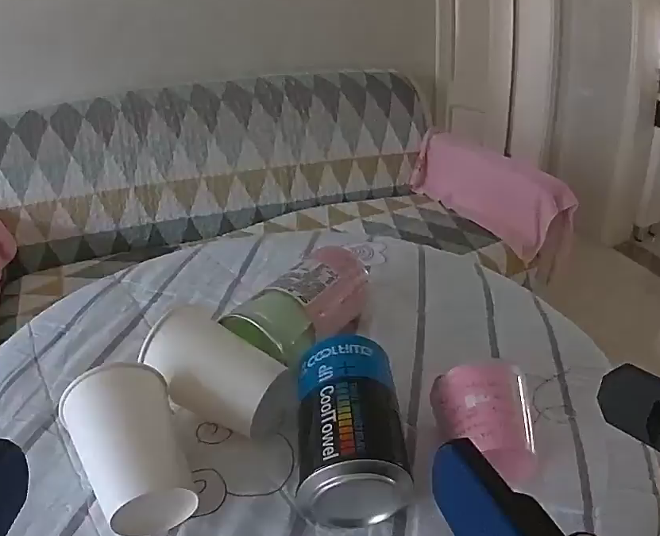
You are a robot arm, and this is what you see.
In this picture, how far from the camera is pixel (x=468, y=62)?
about 262.5 centimeters
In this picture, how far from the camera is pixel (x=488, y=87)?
about 267.2 centimeters
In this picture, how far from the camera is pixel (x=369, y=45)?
about 173.4 centimeters
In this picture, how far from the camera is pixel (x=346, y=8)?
about 162.1 centimeters
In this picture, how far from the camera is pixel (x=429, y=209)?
about 158.1 centimeters
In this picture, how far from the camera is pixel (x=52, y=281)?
about 111.9 centimeters
